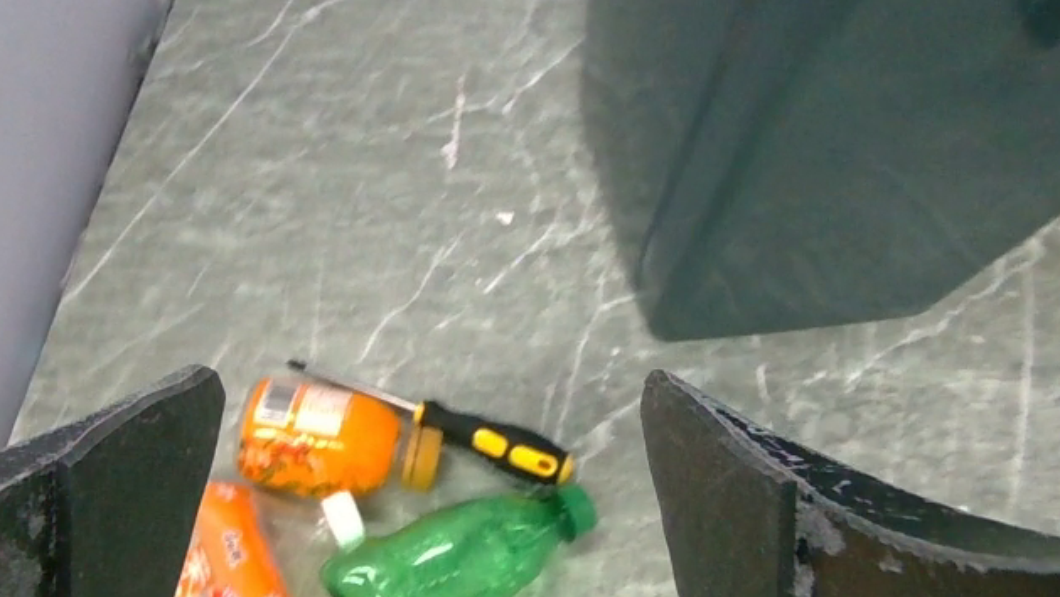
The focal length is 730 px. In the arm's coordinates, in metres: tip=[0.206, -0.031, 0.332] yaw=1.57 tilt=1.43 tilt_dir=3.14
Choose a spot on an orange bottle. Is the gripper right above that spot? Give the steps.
Orange bottle: pixel (321, 434)
Going straight down, the gripper lands at: (429, 595)
Gap right in the picture: about -0.065 m
Gap up in the picture: about 0.084 m
Picture right, in the arm's axes = (cos(yaw), sin(yaw)) = (cos(1.57), sin(1.57)) = (0.001, 1.000)
Picture up, in the arm's axes = (-sin(yaw), cos(yaw)) = (-1.000, 0.001)
Move = gap right * picture right + gap up * picture up = -0.065 * (0.001, 1.000) + 0.084 * (-1.000, 0.001) = (-0.084, -0.065) m
Goal = tip + move = (0.206, -0.031) + (-0.084, -0.065) = (0.122, -0.096) m
Length of the move = sqrt((-0.084)^2 + (-0.065)^2) = 0.106 m
Lined up (within 0.02 m)? 0.106 >= 0.02, so no
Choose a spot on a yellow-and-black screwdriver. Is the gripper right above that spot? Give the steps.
Yellow-and-black screwdriver: pixel (523, 454)
Going straight down, the gripper lands at: (429, 595)
Gap right in the picture: about 0.054 m
Gap up in the picture: about 0.084 m
Picture right, in the arm's axes = (cos(yaw), sin(yaw)) = (cos(1.57), sin(1.57)) = (0.001, 1.000)
Picture up, in the arm's axes = (-sin(yaw), cos(yaw)) = (-1.000, 0.001)
Move = gap right * picture right + gap up * picture up = 0.054 * (0.001, 1.000) + 0.084 * (-1.000, 0.001) = (-0.084, 0.054) m
Goal = tip + move = (0.206, -0.031) + (-0.084, 0.054) = (0.122, 0.023) m
Length of the move = sqrt((-0.084)^2 + 0.054^2) = 0.100 m
Lined up (within 0.02 m)? 0.100 >= 0.02, so no
